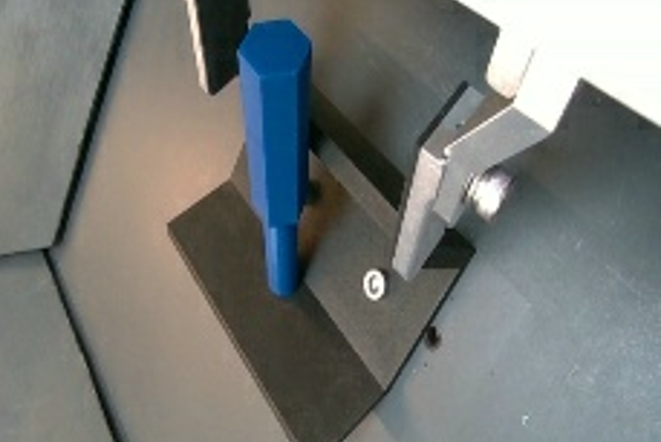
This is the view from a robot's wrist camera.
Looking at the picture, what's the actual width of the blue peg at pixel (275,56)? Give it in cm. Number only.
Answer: 2.0
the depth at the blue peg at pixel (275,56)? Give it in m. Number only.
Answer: 0.134
